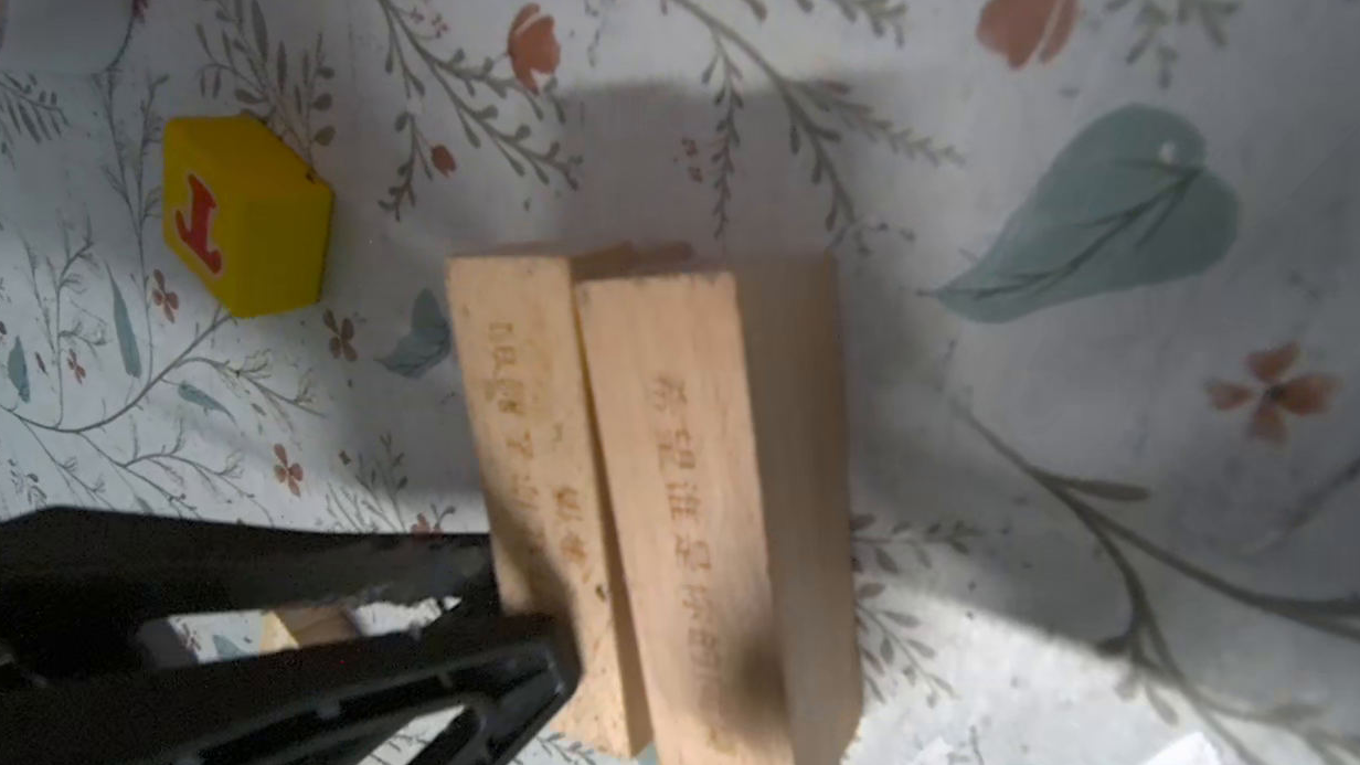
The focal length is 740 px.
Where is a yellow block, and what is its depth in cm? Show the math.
Pixel: (246, 218)
Opposite edges: (247, 115), (247, 318)
Size in the image = 318 - 115 = 203 px
Real size ≈ 4.2 cm
Distance from the camera = focal length · real size / size in the image = 740 · 4.2 / 203 = 15.3 cm
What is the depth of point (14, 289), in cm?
27.6
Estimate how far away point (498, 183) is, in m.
0.136
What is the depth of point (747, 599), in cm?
9.6
